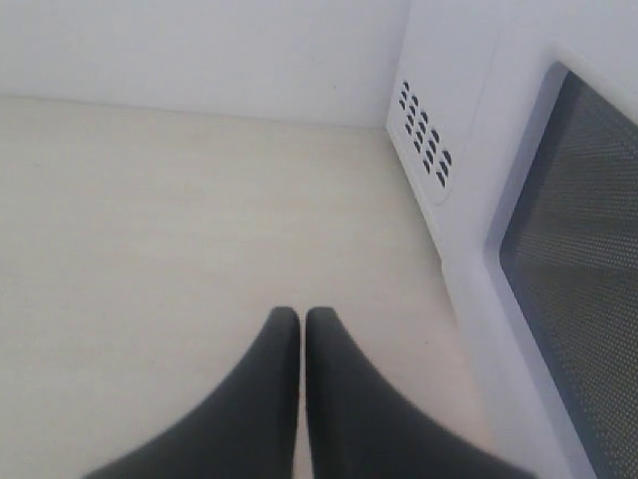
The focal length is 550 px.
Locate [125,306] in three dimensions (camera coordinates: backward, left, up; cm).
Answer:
(-38.2, 13.4, -4.6)

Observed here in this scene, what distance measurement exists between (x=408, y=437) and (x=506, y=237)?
300mm

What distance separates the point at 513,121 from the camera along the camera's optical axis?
0.336 meters

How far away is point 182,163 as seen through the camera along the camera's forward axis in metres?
0.557

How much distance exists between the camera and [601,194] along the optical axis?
0.253 m

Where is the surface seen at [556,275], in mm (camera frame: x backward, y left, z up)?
(-288, -122, -18)

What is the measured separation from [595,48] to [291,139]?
416 mm

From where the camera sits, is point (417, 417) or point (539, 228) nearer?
point (417, 417)

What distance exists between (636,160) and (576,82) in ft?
0.196

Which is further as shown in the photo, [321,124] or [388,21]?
[321,124]

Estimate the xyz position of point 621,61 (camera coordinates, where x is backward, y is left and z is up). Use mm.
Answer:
(-231, -126, 74)

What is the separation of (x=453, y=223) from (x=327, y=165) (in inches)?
8.00

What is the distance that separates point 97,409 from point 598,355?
26.0 centimetres

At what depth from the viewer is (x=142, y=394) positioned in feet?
1.063

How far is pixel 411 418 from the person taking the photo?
0.239ft

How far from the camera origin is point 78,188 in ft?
1.636

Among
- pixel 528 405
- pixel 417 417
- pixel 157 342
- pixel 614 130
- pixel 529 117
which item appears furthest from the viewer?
pixel 157 342

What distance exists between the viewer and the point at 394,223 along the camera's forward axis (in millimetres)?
508

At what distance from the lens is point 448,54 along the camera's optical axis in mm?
451

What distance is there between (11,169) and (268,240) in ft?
0.851

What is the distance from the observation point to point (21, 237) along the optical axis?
1.413 ft

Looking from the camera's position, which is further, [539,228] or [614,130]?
[539,228]

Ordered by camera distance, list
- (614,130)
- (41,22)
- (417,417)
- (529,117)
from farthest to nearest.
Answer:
(41,22) > (529,117) > (614,130) > (417,417)
